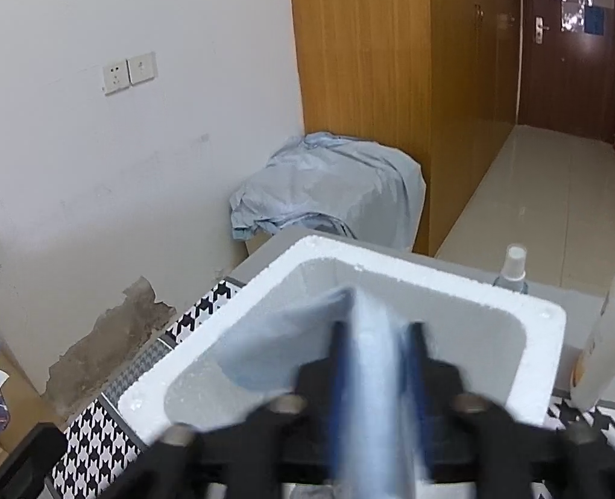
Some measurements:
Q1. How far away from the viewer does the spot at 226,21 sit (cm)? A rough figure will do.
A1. The depth is 108cm.

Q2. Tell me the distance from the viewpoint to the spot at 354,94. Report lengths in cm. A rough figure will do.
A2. It's about 135cm away.

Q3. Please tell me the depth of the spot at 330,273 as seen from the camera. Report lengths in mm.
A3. Depth: 247mm.

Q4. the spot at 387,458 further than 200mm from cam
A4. No.

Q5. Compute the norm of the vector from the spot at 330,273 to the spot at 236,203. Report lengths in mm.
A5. Roughly 1113mm.

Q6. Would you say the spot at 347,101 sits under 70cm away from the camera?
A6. No.

